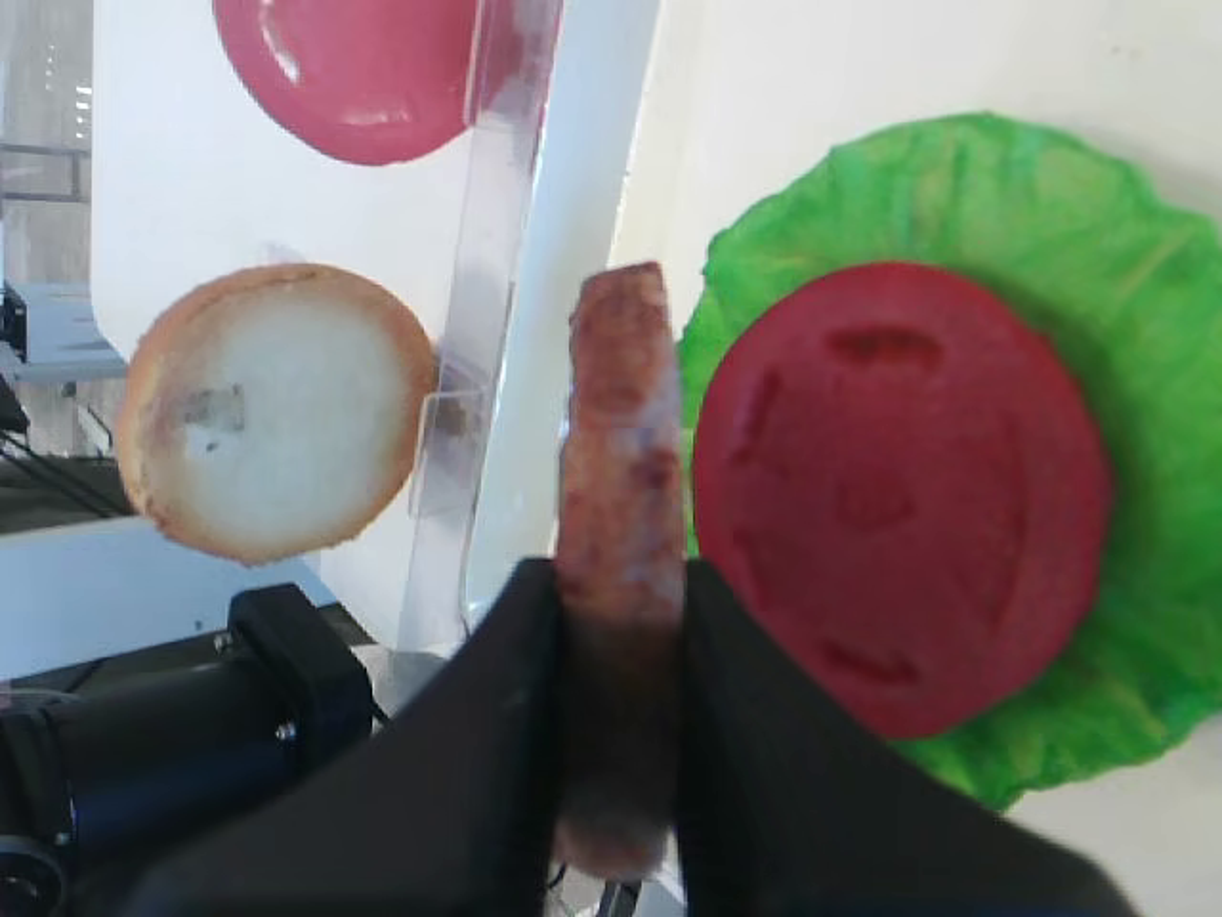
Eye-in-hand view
Q: Compute the norm of the vector from the red tomato slice @ (x=900, y=516) to the brown meat patty @ (x=621, y=421).
[A] 329 millimeters
[B] 124 millimeters
[C] 77 millimeters
[D] 202 millimeters
A: [C]
Q: Please tell me the depth of the brown meat patty @ (x=621, y=421) as seen from the camera.
[A] 105 millimeters
[B] 202 millimeters
A: [A]
Q: What does the brown meat patty @ (x=621, y=421) measure across? [mm]
A: 14 millimeters
